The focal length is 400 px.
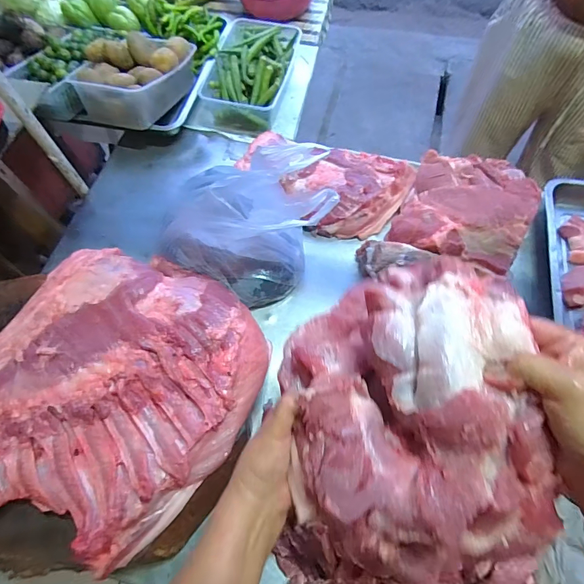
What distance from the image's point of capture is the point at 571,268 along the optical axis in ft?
2.186

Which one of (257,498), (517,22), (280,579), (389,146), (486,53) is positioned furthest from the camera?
(389,146)

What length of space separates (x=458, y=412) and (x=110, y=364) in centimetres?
39.8

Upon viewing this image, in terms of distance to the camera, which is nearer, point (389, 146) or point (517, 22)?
point (517, 22)

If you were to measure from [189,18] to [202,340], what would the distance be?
763mm

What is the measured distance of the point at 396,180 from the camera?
0.707 meters

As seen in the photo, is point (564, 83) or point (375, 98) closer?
point (564, 83)

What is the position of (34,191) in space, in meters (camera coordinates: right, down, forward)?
(-0.869, -0.339, 1.349)

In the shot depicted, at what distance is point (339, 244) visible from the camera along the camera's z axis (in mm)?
710

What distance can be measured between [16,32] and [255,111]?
1.649ft

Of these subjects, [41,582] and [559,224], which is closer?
[559,224]

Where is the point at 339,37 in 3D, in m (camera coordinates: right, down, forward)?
(0.254, -1.351, 2.118)

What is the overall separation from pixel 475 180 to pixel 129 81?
2.124 ft

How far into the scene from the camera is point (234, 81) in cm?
80.1

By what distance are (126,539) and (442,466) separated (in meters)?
0.341

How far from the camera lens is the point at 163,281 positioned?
552 millimetres

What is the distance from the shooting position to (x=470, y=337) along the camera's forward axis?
0.304 m

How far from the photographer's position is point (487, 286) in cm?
32.4

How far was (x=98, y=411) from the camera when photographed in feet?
1.527

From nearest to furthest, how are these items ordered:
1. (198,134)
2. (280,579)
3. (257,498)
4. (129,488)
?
(257,498) → (129,488) → (280,579) → (198,134)

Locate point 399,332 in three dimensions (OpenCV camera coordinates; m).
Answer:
(0.088, 0.033, 0.327)

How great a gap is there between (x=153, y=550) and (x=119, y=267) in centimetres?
35.2

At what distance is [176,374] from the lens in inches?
19.24
